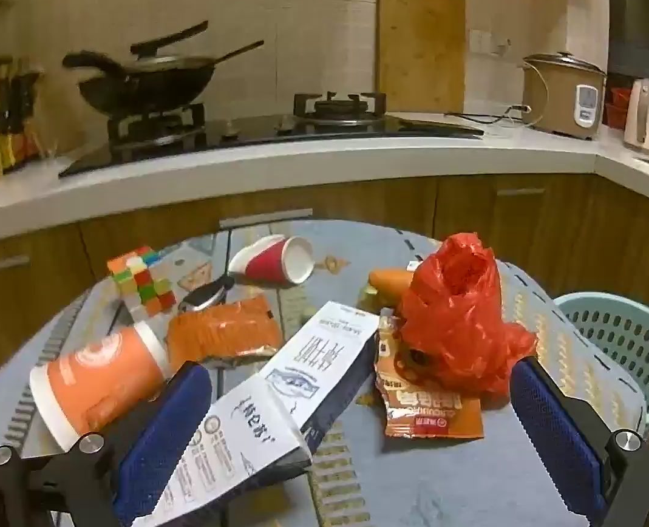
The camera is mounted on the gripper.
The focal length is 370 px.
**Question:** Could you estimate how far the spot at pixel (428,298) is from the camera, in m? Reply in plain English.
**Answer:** Seen from the camera, the spot at pixel (428,298) lies at a depth of 0.254 m.

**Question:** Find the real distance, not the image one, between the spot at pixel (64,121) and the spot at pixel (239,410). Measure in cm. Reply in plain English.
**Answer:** The distance of the spot at pixel (64,121) from the spot at pixel (239,410) is about 97.2 cm.

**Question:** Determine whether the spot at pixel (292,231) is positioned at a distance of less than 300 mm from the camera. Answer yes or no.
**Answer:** no

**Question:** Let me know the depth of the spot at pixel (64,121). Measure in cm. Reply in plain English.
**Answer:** The spot at pixel (64,121) is at a depth of 75.8 cm.

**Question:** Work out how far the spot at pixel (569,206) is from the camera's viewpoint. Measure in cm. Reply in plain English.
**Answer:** The spot at pixel (569,206) is at a depth of 73.4 cm.

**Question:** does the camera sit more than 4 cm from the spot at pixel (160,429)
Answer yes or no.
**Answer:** yes

